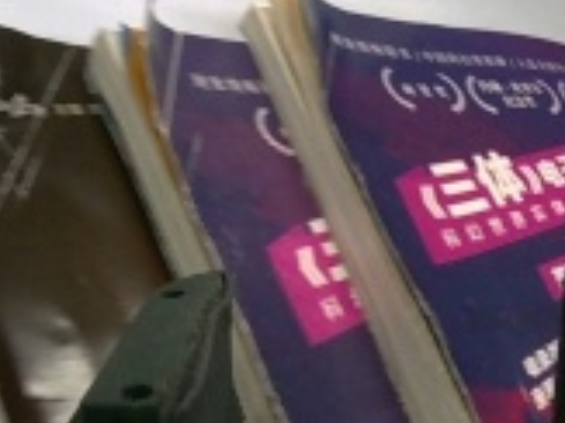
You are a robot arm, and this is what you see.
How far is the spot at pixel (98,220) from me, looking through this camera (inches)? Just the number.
6.3
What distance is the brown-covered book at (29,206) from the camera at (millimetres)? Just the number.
153
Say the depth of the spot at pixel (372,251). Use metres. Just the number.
0.169
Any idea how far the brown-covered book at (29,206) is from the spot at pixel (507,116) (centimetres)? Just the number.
14.1
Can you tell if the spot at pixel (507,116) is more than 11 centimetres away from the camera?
yep
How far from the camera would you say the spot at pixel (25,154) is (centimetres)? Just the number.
16.0
